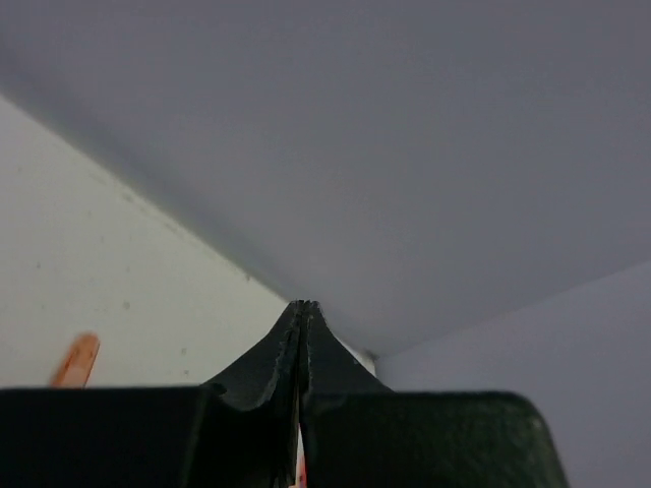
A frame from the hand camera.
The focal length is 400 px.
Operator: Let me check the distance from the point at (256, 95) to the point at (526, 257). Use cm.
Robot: 59.1 centimeters
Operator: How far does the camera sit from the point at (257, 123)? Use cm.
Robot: 52.1 centimeters
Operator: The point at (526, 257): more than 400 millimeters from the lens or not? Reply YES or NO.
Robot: YES
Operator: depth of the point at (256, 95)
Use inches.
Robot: 19.4 inches
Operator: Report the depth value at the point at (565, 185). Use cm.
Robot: 64.1 centimeters
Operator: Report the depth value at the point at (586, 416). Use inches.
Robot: 28.2 inches
